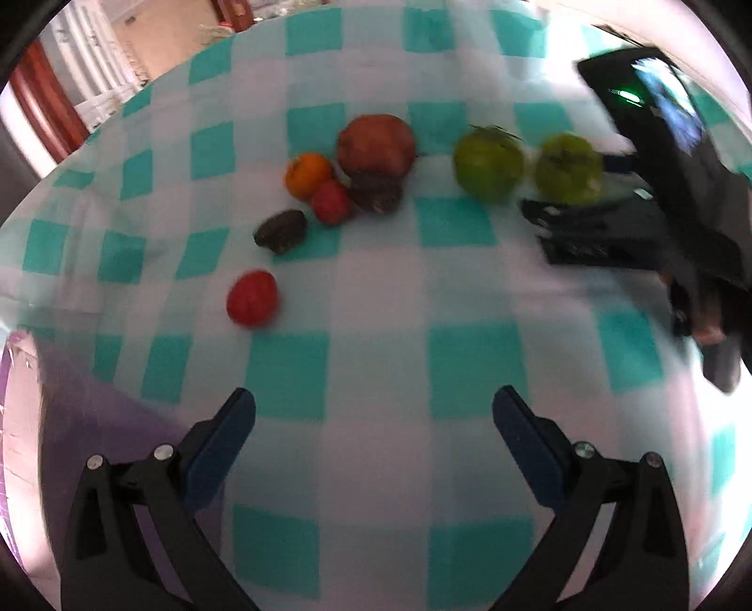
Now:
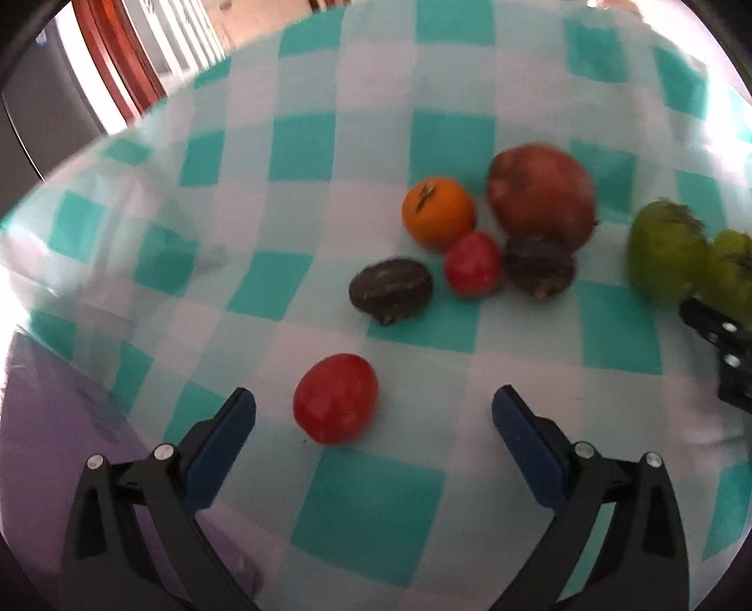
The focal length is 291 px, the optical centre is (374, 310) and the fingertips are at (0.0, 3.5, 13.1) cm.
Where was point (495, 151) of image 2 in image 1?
[348, 125]
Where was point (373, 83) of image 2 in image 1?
[257, 94]
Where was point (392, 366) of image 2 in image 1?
[287, 276]
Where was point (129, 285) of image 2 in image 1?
[95, 284]
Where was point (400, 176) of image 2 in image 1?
[282, 157]
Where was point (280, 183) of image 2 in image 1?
[200, 181]
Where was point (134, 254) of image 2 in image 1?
[96, 258]
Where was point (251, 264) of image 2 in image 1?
[187, 244]
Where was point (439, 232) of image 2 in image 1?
[307, 187]
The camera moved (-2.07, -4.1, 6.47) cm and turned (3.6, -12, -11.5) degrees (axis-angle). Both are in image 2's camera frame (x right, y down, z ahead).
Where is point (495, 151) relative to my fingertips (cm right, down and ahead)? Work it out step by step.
Match in image 1: (348, 125)
Lens distortion: too large to triangulate
Estimated depth ≈ 14.6 cm
Right of the camera ≈ 7.3 cm
Down from the camera ≈ -9.6 cm
From the fingertips = (right, down, depth) - fingertips = (7.3, -9.6, 14.6) - (0.0, 3.5, 13.1) = (7.3, -13.1, 1.5) cm
Between the fingers? no
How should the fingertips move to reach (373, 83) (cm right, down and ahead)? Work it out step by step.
Match in image 1: (257, 94)
Lens distortion: too large to triangulate
Estimated depth ≈ 14.6 cm
Right of the camera ≈ -0.1 cm
Down from the camera ≈ -14.7 cm
From the fingertips = (right, down, depth) - fingertips = (-0.1, -14.7, 14.6) - (0.0, 3.5, 13.1) = (-0.1, -18.2, 1.5) cm
Between the fingers? no
